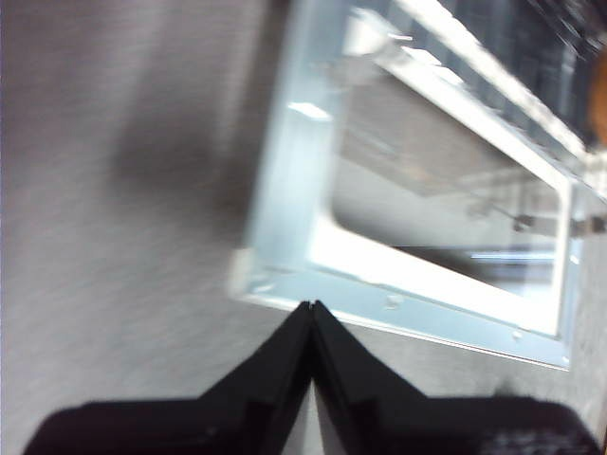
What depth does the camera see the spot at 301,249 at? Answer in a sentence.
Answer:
The photo places the spot at 301,249 at a depth of 183mm.
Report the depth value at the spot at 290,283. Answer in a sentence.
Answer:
In camera coordinates, the spot at 290,283 has a depth of 179mm.
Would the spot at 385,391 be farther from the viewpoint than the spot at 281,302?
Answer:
No.
